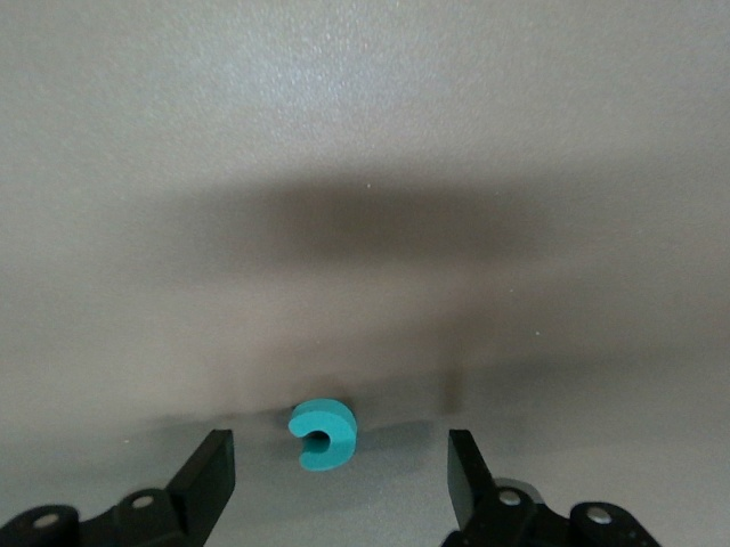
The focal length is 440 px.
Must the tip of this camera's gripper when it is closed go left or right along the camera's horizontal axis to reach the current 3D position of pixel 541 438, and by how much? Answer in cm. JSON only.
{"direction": "right", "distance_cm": 7.4}

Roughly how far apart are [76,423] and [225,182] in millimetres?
103

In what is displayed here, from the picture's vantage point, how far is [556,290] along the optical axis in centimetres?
14.6

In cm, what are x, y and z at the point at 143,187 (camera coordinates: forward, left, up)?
(13.3, 6.8, 2.8)

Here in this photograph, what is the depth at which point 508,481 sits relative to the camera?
11.7cm

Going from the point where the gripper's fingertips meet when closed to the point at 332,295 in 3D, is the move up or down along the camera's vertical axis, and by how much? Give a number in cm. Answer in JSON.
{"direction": "up", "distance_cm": 5.7}

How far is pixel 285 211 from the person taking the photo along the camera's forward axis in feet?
0.45

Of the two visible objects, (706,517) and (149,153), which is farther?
(706,517)

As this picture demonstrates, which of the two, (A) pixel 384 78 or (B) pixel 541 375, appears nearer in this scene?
(A) pixel 384 78

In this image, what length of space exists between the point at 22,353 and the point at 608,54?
20.8cm

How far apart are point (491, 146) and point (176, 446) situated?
0.490 ft

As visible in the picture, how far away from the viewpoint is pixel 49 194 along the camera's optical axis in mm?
133

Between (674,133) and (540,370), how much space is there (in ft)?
0.28

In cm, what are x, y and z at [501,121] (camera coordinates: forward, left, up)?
(13.0, -3.9, 4.7)

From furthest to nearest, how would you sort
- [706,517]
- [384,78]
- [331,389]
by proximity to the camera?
1. [706,517]
2. [331,389]
3. [384,78]

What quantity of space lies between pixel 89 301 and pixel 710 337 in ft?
0.69

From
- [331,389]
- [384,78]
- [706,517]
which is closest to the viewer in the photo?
[384,78]

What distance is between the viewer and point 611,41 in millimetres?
125

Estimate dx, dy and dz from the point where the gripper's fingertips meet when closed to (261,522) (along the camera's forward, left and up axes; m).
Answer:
(0.007, 0.031, -0.033)

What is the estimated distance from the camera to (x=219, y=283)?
142mm

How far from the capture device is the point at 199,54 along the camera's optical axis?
123mm

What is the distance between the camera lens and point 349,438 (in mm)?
151

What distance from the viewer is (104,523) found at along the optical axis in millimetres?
107

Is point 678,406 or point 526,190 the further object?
point 678,406

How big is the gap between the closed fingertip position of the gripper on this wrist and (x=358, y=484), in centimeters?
1.8

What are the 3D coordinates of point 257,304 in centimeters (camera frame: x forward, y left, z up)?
(14.5, 3.7, -0.9)
